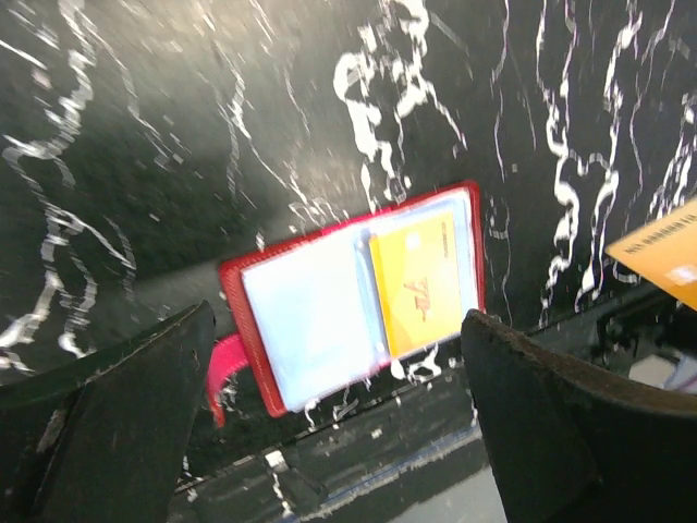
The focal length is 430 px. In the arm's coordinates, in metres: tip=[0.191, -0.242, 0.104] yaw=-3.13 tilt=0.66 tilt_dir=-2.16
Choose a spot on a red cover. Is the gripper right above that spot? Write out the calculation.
Red cover: at (231, 269)
Spot straight below the gripper: (274, 252)
Offset right in the picture ≈ -0.022 m
Offset up in the picture ≈ -0.007 m
Picture right, in the arm's axes = (cos(yaw), sin(yaw)) = (cos(-3.13), sin(-3.13)) = (-1.000, -0.012)
Picture up, in the arm's axes = (-sin(yaw), cos(yaw)) = (0.012, -1.000)
Move = offset right × picture right + offset up × picture up = -0.022 × (-1.000, -0.012) + (-0.007) × (0.012, -1.000) = (0.022, 0.007) m
New position = tip + move = (0.191, -0.242) + (0.022, 0.007) = (0.213, -0.235) m
Distance to move = √(0.022² + 0.007²) = 0.023 m
Lined up (within 0.02 m)? 0.023 ≥ 0.02, so no
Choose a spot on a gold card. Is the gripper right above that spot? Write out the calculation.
Gold card: at (415, 256)
Spot straight below the gripper: (274, 252)
Offset right in the picture ≈ 0.082 m
Offset up in the picture ≈ -0.011 m
Picture right, in the arm's axes = (cos(yaw), sin(yaw)) = (cos(-3.13), sin(-3.13)) = (-1.000, -0.012)
Picture up, in the arm's axes = (-sin(yaw), cos(yaw)) = (0.012, -1.000)
Move = offset right × picture right + offset up × picture up = 0.082 × (-1.000, -0.012) + (-0.011) × (0.012, -1.000) = (-0.082, 0.010) m
New position = tip + move = (0.191, -0.242) + (-0.082, 0.010) = (0.109, -0.232) m
Distance to move = √((-0.082)² + 0.010²) = 0.083 m
Lined up (within 0.02 m)? 0.083 ≥ 0.02, so no
